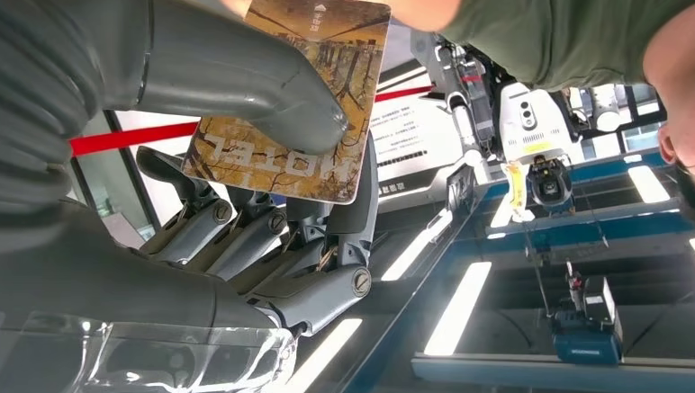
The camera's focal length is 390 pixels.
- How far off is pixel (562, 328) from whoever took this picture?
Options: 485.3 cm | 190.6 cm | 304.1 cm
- 190.6 cm
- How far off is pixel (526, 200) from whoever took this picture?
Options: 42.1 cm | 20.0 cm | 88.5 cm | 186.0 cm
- 186.0 cm
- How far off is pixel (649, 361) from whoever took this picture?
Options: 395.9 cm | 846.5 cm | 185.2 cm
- 185.2 cm
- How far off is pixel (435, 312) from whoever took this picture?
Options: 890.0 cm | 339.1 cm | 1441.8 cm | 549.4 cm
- 339.1 cm
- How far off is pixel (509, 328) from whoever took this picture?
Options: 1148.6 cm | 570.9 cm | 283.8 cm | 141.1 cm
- 283.8 cm
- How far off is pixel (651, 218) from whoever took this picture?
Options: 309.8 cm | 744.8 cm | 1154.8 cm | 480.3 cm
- 309.8 cm
